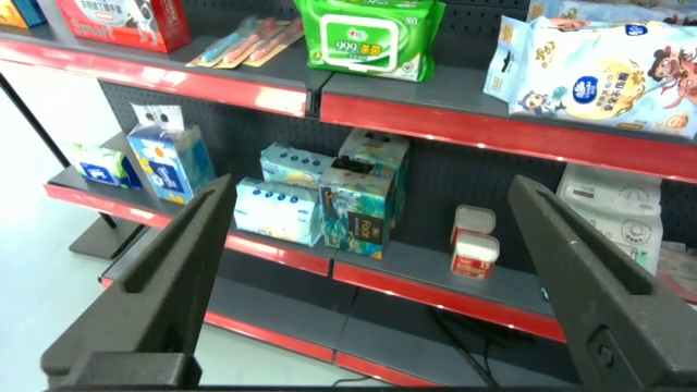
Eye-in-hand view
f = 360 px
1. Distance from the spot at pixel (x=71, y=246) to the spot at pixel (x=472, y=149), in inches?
about 55.2in
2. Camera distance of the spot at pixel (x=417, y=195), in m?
about 0.896m
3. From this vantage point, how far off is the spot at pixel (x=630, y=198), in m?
about 0.716m
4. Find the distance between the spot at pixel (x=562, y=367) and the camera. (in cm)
about 95.3cm
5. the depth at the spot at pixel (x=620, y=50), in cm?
about 38.8cm
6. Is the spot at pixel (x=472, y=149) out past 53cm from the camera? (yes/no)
yes
